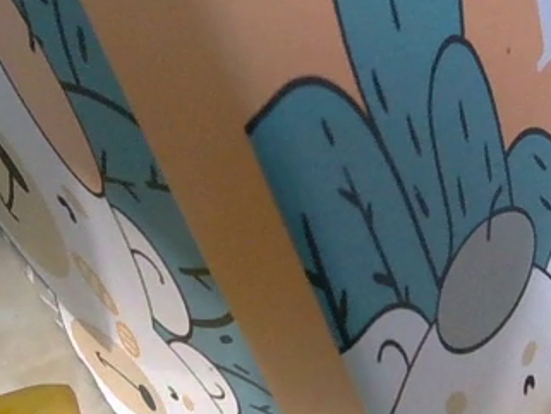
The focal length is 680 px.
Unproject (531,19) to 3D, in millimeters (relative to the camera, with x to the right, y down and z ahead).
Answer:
(30, -22, 77)

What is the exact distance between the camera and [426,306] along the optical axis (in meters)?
0.065

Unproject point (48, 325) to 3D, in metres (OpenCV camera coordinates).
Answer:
(-0.038, 0.020, 0.118)

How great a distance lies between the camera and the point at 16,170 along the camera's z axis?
0.285 feet

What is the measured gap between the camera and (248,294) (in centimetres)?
6.1

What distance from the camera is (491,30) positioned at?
70mm

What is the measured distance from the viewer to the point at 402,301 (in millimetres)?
62

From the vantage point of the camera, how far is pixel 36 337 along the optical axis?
4.59 inches

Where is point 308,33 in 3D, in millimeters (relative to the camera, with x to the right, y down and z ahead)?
(3, -14, 52)

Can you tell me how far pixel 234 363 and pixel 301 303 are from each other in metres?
0.018

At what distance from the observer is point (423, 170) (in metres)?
0.064

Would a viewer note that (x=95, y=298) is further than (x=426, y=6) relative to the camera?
Yes

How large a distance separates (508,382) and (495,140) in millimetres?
29

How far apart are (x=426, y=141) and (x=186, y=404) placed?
0.165 ft

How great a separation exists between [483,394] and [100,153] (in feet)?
0.157

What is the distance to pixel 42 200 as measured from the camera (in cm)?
8.7

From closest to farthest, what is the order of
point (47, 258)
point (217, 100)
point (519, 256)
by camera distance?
point (217, 100)
point (519, 256)
point (47, 258)

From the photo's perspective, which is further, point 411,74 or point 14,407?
point 14,407

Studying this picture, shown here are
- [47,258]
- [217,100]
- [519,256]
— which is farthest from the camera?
[47,258]

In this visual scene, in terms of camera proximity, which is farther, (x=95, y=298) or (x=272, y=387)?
(x=95, y=298)

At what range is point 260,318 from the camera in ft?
0.204

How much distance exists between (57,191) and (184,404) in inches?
1.32
